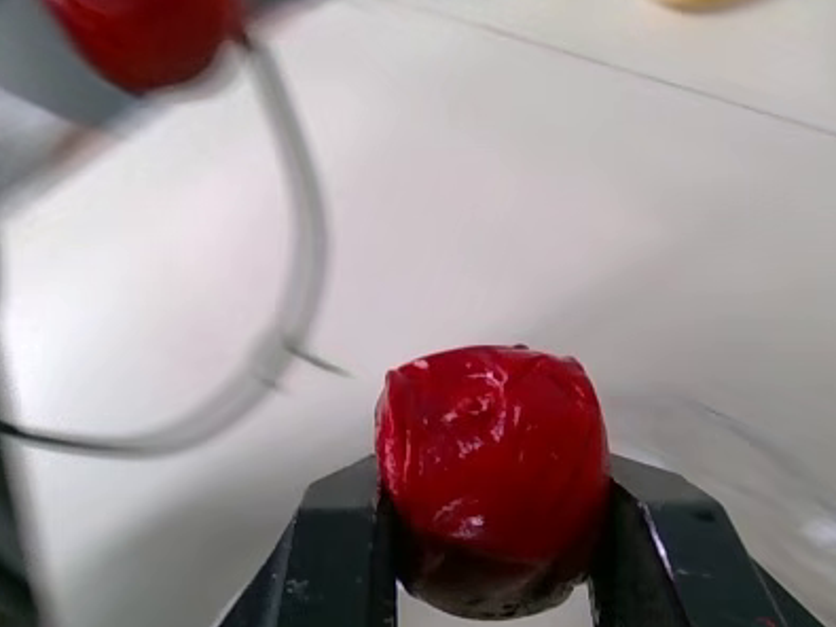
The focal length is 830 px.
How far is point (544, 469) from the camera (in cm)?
7.9
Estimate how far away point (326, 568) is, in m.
0.07
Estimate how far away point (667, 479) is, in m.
0.08
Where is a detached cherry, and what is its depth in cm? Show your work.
Location: (494, 437)
Endpoints: (480, 347), (511, 616)
Size in the image = √((511 - 480)² + (616 - 347)²) = 271 px
Physical size ≈ 2.8 cm
Depth = focal length × physical size / size in the image = 830 × 2.8 / 271 = 8.6 cm
